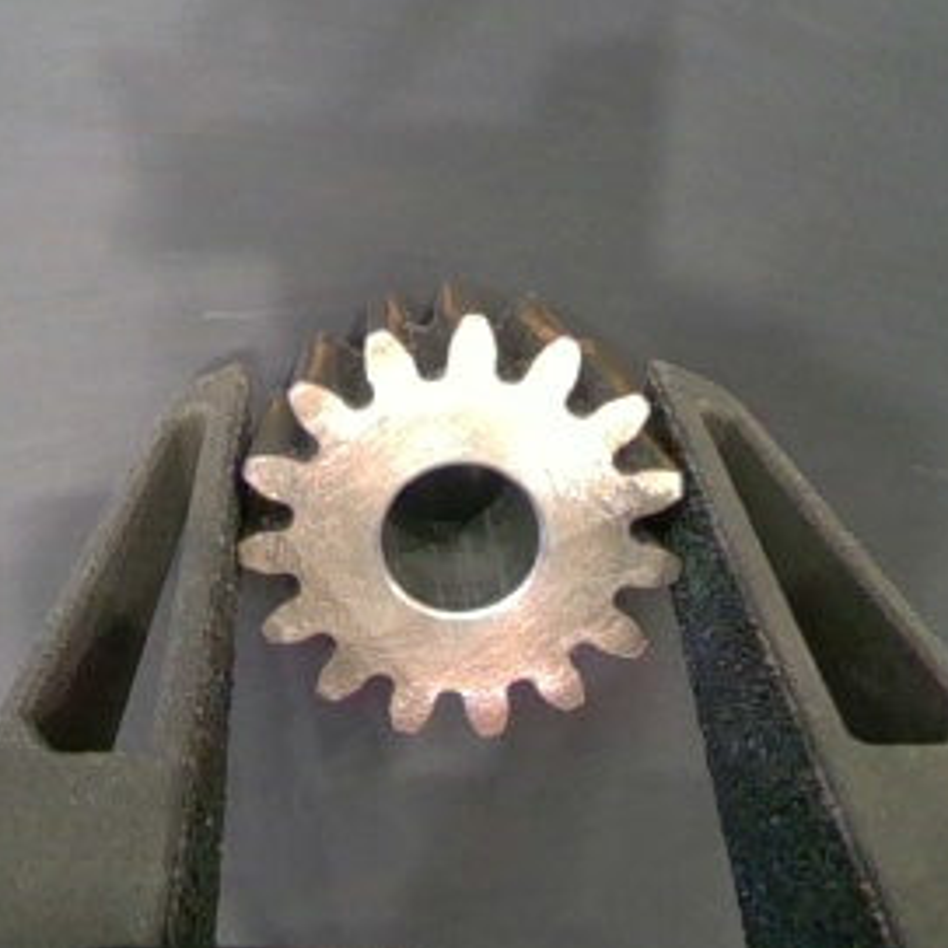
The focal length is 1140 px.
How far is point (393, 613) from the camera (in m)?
0.115
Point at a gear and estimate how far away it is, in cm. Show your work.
Location: (536, 491)
Edge pixels: (272, 502), (639, 518)
Size in pixels = √((639 − 272)² + (518 − 502)²) = 367 px
Physical size ≈ 3.6 cm
Distance from the camera = focal length × physical size ÷ size in pixels = 1140 × 3.6 ÷ 367 = 11.2 cm
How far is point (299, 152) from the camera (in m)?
0.126
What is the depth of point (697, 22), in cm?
11.9
